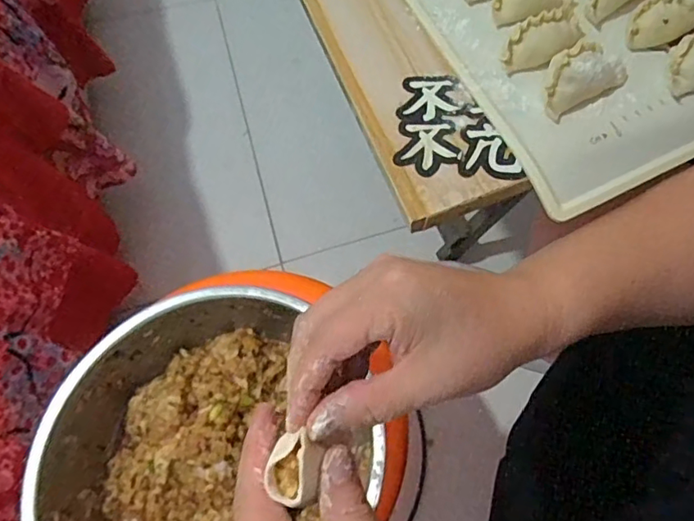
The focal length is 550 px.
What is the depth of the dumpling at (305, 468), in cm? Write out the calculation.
Edges: (302, 427), (302, 508)
Actual size ≈ 3.4 cm
Apparent size = 508 - 427 = 81 px
Depth = focal length * actual size / apparent size = 550 * 3.4 / 81 = 23.1 cm
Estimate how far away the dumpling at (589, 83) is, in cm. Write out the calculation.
Edges: (545, 108), (623, 64)
Actual size ≈ 5.4 cm
Apparent size = sqrt((623 - 545)^2 + (108 - 64)^2) = 90 px
Depth = focal length * actual size / apparent size = 550 * 5.4 / 90 = 33.0 cm
